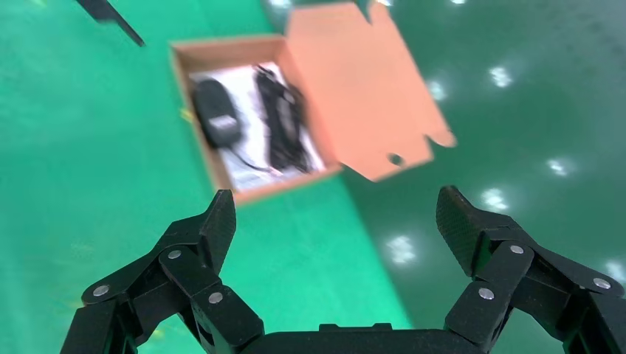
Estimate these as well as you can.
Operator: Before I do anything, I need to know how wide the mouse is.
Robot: I'd say 2.1 inches.
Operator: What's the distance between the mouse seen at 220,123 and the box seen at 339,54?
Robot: Approximately 9.0 inches.
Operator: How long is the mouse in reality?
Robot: 4.2 inches, roughly.
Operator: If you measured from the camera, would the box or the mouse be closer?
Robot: That would be the mouse.
